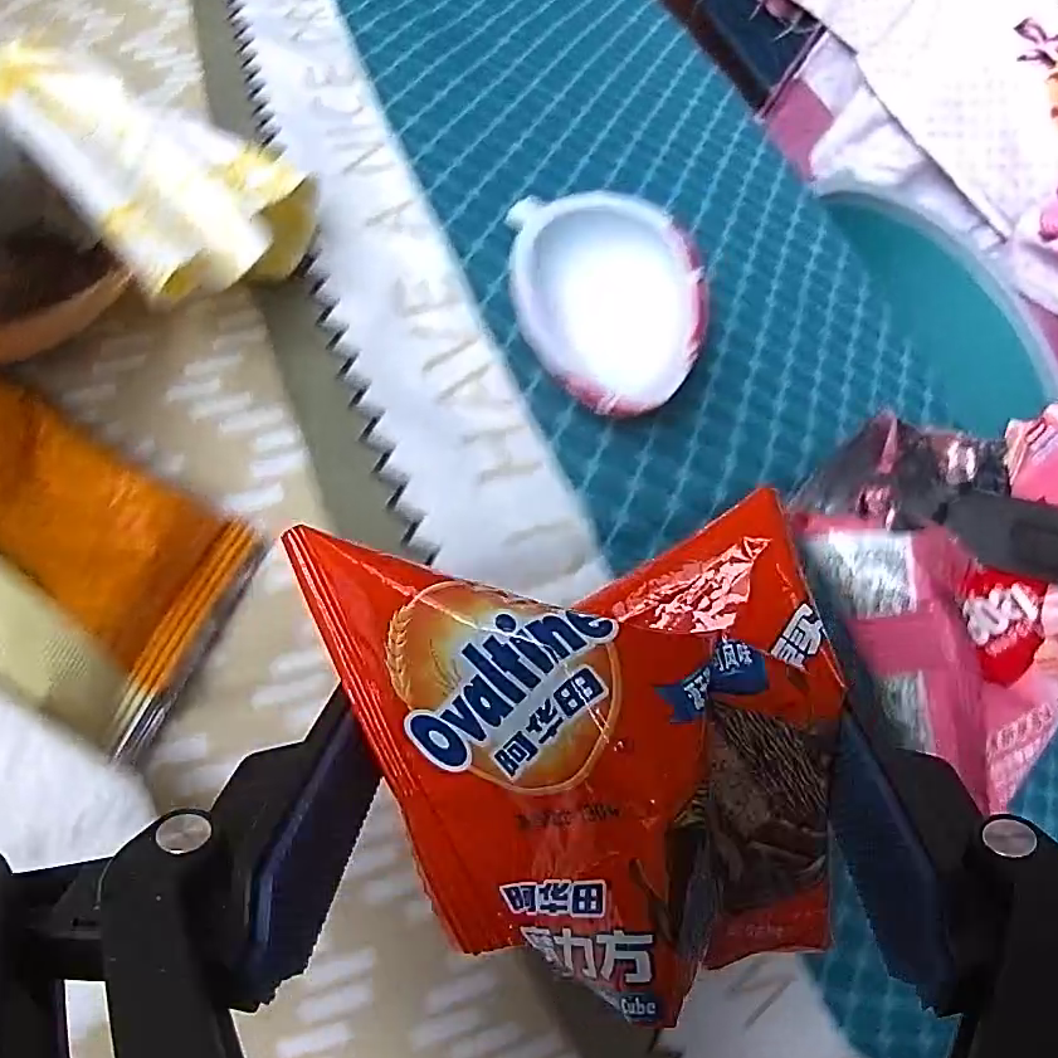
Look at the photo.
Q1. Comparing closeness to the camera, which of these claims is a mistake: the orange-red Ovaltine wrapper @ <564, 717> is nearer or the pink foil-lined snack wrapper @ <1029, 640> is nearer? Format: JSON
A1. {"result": "the pink foil-lined snack wrapper is nearer"}

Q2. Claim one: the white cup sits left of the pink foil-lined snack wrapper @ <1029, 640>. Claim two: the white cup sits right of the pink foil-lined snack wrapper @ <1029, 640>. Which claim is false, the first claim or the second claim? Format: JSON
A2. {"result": "the second claim"}

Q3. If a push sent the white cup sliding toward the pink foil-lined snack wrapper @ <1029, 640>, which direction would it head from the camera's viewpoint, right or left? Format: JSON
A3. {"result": "right"}

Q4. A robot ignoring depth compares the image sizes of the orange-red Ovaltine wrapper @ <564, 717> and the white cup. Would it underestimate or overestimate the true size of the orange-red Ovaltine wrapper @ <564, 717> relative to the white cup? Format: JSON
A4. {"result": "overestimate"}

